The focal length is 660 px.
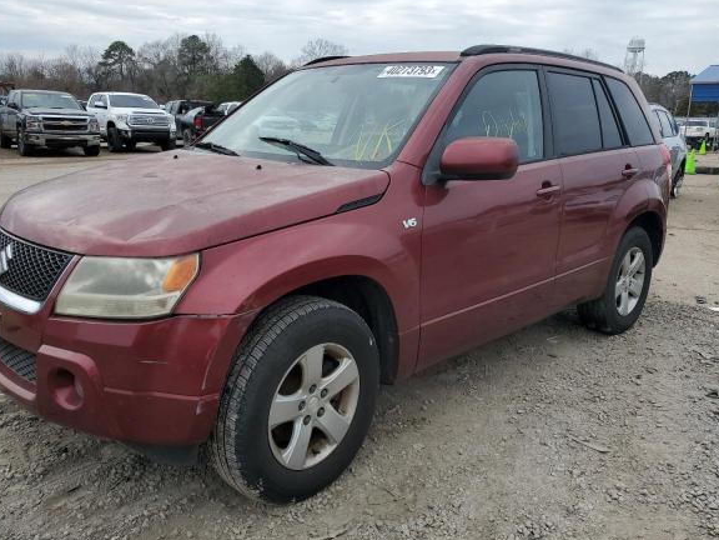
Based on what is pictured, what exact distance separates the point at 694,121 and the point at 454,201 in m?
46.7

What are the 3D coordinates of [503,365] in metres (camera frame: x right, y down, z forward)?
(0.92, 0.61, 4.20)

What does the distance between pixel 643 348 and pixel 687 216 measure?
25.7ft

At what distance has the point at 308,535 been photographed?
252cm

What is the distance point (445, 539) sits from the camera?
252cm

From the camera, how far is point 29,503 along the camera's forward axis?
261cm

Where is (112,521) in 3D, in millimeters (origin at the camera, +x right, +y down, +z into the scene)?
(-960, 979, 2531)

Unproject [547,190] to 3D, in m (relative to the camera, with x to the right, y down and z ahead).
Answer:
(1.03, -0.44, 3.63)

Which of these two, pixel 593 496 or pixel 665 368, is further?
pixel 665 368

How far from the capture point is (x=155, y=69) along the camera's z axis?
7904cm

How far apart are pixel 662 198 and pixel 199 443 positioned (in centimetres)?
398

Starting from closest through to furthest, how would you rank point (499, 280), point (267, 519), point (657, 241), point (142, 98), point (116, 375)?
point (116, 375) < point (267, 519) < point (499, 280) < point (657, 241) < point (142, 98)

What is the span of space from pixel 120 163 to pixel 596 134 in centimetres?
293

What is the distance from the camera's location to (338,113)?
3.42m

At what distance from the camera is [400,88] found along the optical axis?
337cm

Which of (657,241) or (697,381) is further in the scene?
(657,241)

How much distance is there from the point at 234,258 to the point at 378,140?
1.14m

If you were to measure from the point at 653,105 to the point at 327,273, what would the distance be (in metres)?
10.4

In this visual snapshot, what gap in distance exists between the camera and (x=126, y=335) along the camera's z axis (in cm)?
217

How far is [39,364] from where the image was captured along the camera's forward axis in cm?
228

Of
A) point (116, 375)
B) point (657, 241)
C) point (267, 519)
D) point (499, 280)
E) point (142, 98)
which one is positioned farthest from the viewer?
point (142, 98)

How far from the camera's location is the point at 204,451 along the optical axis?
2.86m
